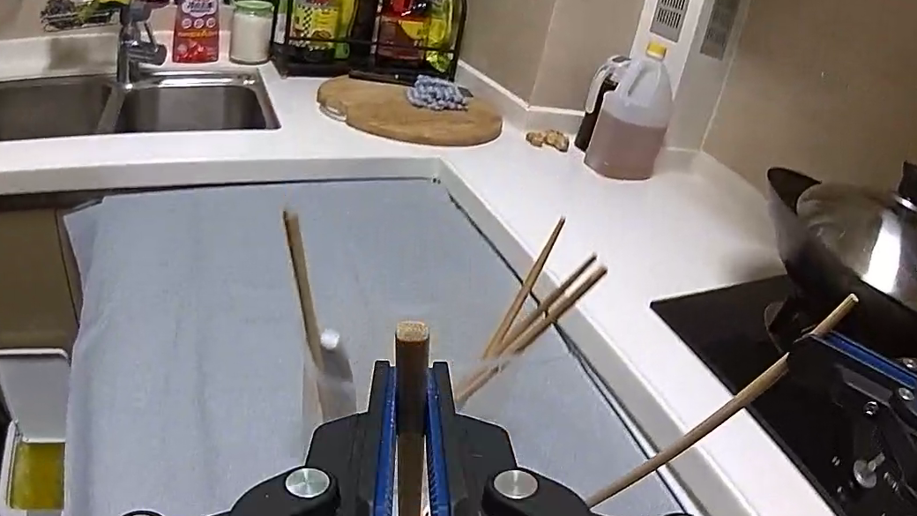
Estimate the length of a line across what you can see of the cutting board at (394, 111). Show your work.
Real size ≈ 33.8 cm
Edge pixels: (317, 99), (501, 130)
Apparent size = √((501 - 317)² + (130 - 99)²) = 187 px
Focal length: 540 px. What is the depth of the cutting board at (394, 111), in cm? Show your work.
Depth = focal length · real size / apparent size = 540 · 33.8 / 187 = 97.6 cm
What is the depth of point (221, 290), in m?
0.561
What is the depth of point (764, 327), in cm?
58.2
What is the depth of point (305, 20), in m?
1.048
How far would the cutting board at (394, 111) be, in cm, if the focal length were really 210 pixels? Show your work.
Depth = focal length · real size / apparent size = 210 · 33.8 / 187 = 38.0 cm
